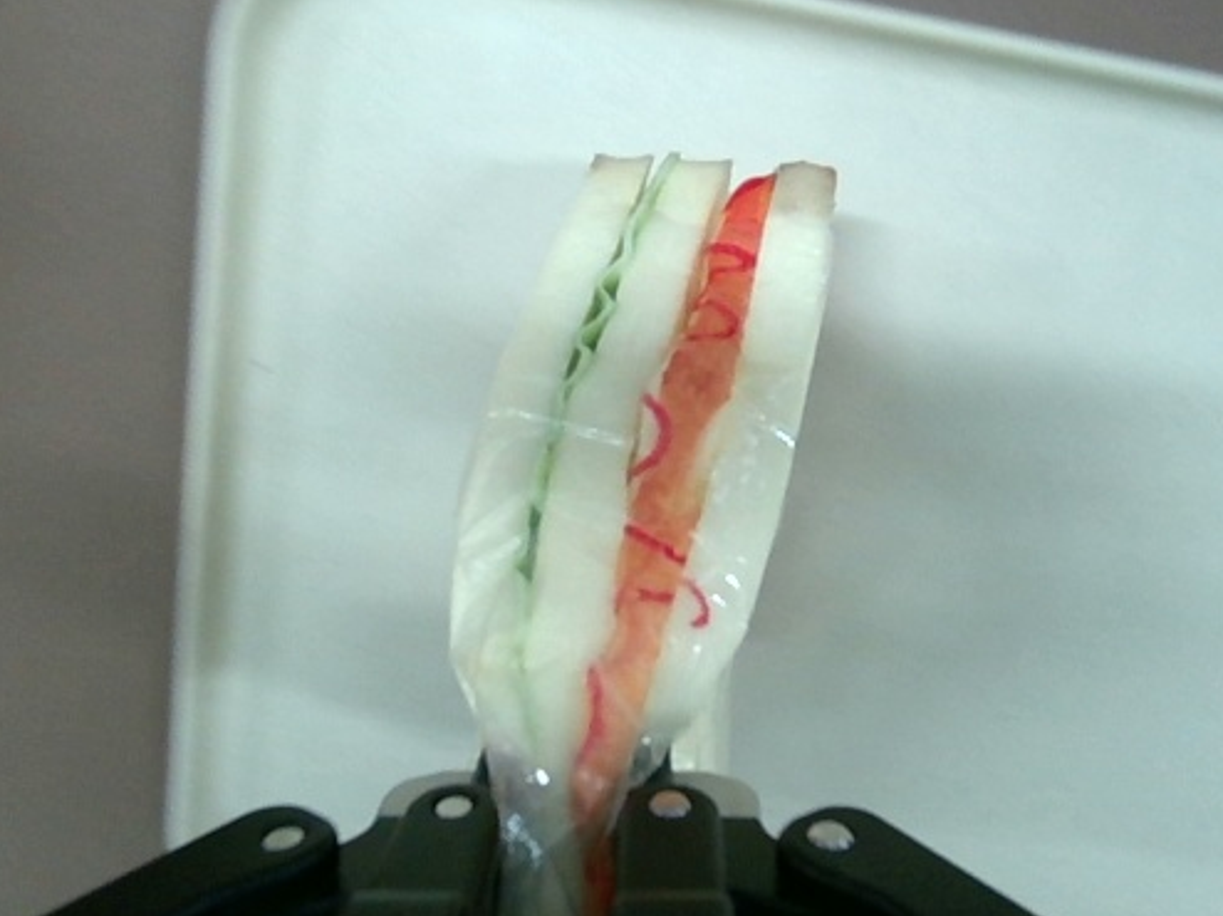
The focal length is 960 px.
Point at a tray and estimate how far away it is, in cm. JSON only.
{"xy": [1105, 615], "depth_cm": 23.5}
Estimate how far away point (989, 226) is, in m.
0.21
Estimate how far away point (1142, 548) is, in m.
0.23
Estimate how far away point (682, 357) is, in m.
0.15
